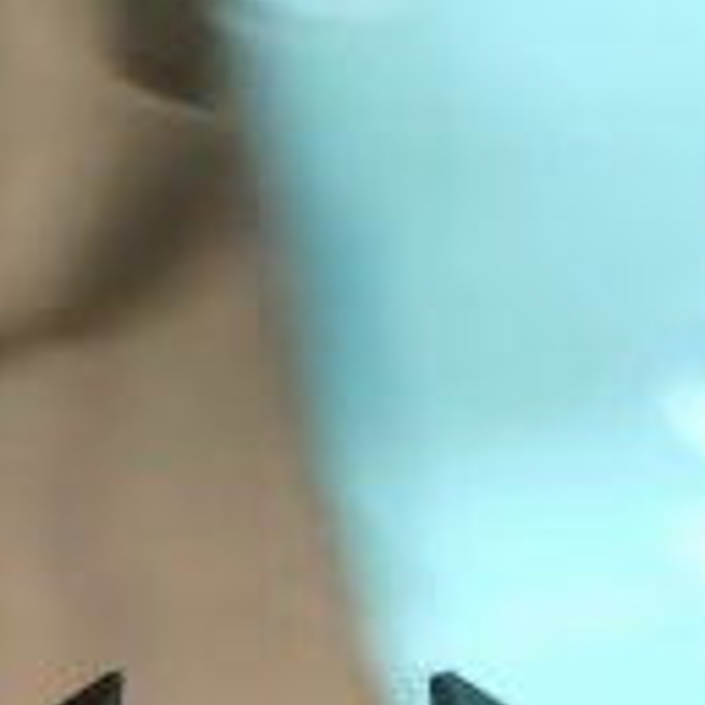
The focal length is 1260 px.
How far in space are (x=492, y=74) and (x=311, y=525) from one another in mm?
91

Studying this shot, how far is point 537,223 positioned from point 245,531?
87 millimetres

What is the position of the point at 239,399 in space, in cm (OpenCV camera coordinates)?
(-2.2, 0.9, 24.5)

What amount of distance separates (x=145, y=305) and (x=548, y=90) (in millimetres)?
89

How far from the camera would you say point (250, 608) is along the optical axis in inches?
10.02

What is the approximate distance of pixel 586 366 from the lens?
21.5 cm

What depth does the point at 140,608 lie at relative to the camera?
0.265m

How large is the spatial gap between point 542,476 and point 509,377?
19mm

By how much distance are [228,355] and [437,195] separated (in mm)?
53

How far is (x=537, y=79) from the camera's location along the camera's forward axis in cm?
20.7

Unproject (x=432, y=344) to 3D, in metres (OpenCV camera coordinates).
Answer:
(0.014, -0.001, 0.225)

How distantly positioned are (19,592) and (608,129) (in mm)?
158

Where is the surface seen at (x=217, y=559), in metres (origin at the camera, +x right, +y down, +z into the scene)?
(-0.028, 0.042, 0.256)

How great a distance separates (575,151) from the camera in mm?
207

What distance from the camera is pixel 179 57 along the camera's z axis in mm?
230

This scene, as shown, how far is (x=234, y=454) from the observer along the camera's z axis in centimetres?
24.9

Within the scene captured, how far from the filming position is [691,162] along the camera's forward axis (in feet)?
0.656

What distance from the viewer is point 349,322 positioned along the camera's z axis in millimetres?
231
